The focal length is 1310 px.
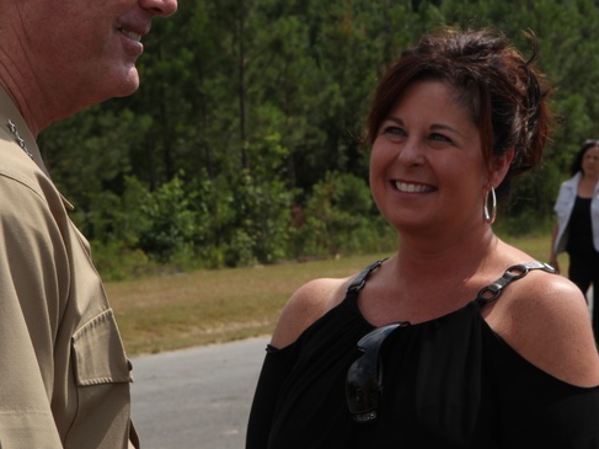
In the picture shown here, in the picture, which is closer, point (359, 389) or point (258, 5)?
point (359, 389)

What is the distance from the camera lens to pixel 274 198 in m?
28.9

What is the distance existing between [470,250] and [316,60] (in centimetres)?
3116

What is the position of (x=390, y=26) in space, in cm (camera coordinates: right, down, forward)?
(255, -556, 3656)

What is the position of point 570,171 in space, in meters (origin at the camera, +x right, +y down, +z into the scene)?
(2.47, -0.48, 11.84)

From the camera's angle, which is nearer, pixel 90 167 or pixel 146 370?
pixel 146 370

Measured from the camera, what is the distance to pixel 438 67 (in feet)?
11.0

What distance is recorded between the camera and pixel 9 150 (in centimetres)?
218

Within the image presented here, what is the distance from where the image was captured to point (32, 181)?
7.03 feet

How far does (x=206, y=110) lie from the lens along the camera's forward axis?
29.9 m

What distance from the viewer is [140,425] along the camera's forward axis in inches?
351

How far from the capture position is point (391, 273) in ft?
10.9

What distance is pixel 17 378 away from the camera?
2.03 m

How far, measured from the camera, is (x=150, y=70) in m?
29.1

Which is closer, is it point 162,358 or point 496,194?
point 496,194

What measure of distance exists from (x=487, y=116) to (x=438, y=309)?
0.54 metres

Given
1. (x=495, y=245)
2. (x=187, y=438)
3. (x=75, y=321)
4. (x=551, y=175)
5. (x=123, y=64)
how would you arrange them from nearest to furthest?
(x=75, y=321)
(x=123, y=64)
(x=495, y=245)
(x=187, y=438)
(x=551, y=175)

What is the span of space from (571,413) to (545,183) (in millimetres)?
34096

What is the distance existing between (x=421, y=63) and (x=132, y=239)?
23863 mm

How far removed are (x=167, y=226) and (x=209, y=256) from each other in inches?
45.5

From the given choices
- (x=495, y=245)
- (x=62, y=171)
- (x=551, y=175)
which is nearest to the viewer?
(x=495, y=245)

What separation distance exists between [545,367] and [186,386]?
311 inches

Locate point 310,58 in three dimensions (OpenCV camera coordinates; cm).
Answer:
(26, -397, 3128)
